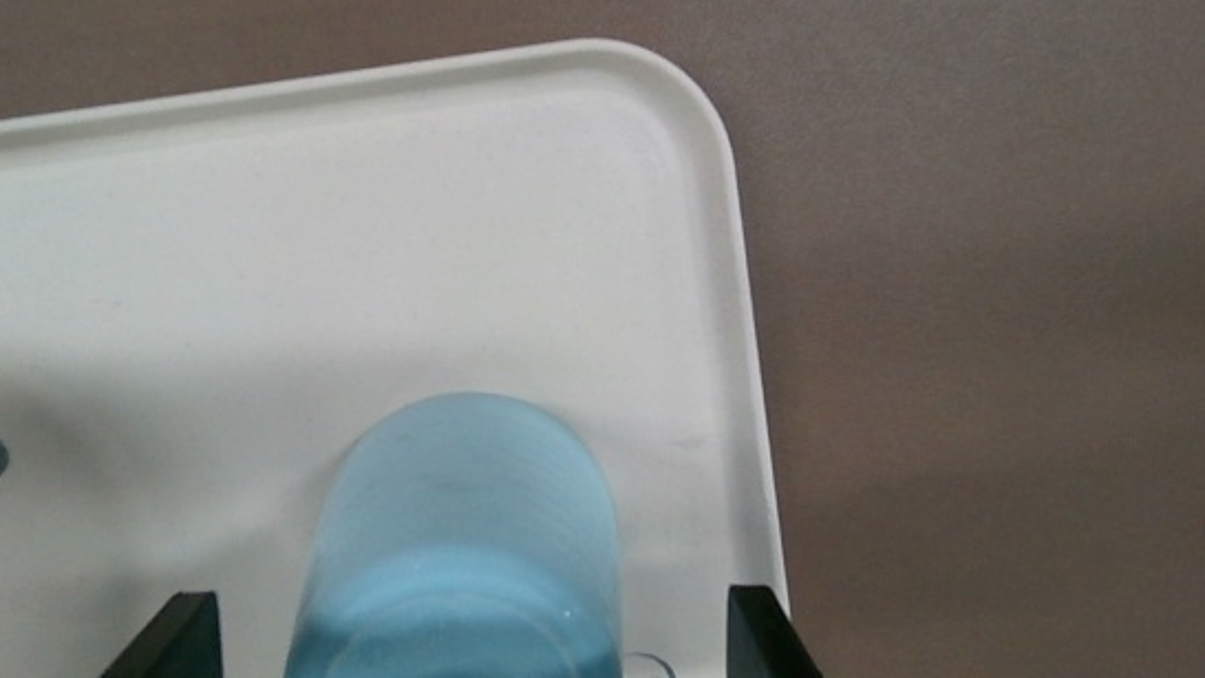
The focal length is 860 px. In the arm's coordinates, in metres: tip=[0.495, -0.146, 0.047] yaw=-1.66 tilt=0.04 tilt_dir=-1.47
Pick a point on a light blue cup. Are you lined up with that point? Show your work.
Light blue cup: at (453, 674)
Spot straight below the gripper: (478, 604)
Gap right in the picture ≈ -0.003 m
Gap up in the picture ≈ 0.005 m, ignoring height (the point only appears below the landing spot because of the viewpoint)
Picture right, in the arm's axes = (cos(yaw), sin(yaw)) = (cos(-1.66), sin(-1.66)) = (-0.089, -0.996)
Picture up, in the arm's axes = (-sin(yaw), cos(yaw)) = (0.996, -0.089)
Move = gap right × picture right + gap up × picture up = -0.003 × (-0.089, -0.996) + 0.005 × (0.996, -0.089) = (0.005, 0.003) m
New position = tip + move = (0.495, -0.146) + (0.005, 0.003) = (0.500, -0.143) m
Distance to move = √(0.005² + 0.003²) = 0.006 m
Lined up (within 0.02 m)? 0.006 < 0.02, so yes
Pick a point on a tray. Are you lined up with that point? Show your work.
Tray: at (140, 314)
Spot straight below the gripper: (478, 604)
Gap right in the picture ≈ -0.083 m
Gap up in the picture ≈ 0.052 m
Picture right, in the arm's axes = (cos(yaw), sin(yaw)) = (cos(-1.66), sin(-1.66)) = (-0.089, -0.996)
Picture up, in the arm's axes = (-sin(yaw), cos(yaw)) = (0.996, -0.089)
Move = gap right × picture right + gap up × picture up = -0.083 × (-0.089, -0.996) + 0.052 × (0.996, -0.089) = (0.059, 0.078) m
New position = tip + move = (0.495, -0.146) + (0.059, 0.078) = (0.554, -0.068) m
Distance to move = √(0.059² + 0.078²) = 0.098 m
Lined up (within 0.02 m)? 0.098 ≥ 0.02, so no
